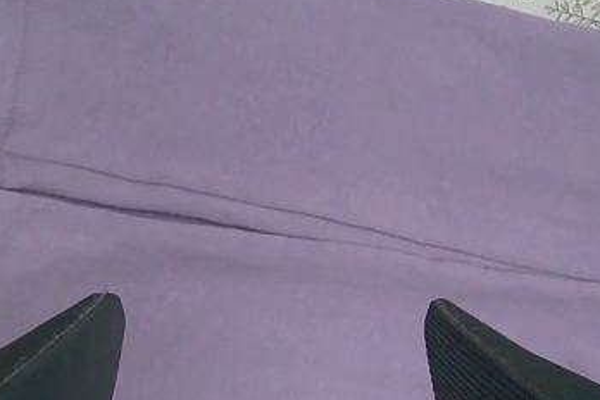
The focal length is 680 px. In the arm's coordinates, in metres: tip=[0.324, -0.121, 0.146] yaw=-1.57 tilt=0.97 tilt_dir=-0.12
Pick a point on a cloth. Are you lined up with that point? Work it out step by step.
Cloth: at (285, 152)
Where the gripper would land, going straight down: (221, 300)
Error right in the picture ≈ 0.026 m
Error up in the picture ≈ 0.061 m
Picture right, in the arm's axes = (cos(yaw), sin(yaw)) = (cos(-1.57), sin(-1.57)) = (0.001, -1.000)
Picture up, in the arm's axes = (-sin(yaw), cos(yaw)) = (1.000, 0.001)
Move = error right · picture right + error up · picture up = 0.026 · (0.001, -1.000) + 0.061 · (1.000, 0.001) = (0.061, -0.026) m
Target = tip + move = (0.324, -0.121) + (0.061, -0.026) = (0.385, -0.147) m
Length of the move = √(0.061² + (-0.026)²) = 0.066 m
Lined up (within 0.02 m)? 0.066 ≥ 0.02, so no
